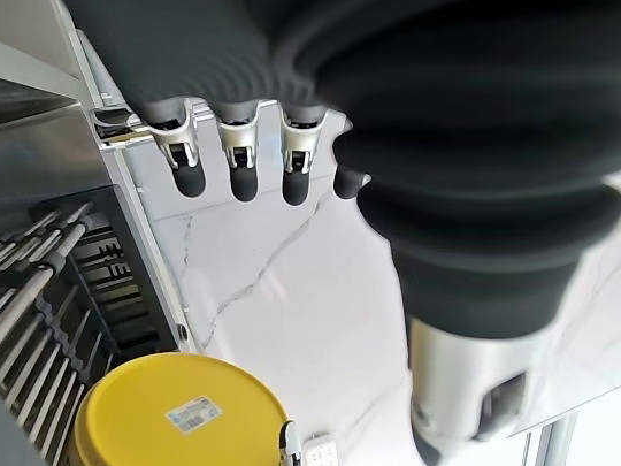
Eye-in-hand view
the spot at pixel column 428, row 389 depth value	7.8 cm
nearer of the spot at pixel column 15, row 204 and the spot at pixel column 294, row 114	the spot at pixel column 294, row 114
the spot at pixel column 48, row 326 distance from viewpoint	28.4 cm
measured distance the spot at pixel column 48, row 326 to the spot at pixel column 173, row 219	28.3 cm
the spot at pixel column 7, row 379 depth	21.8 cm
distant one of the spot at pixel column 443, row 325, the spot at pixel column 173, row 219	the spot at pixel column 173, row 219
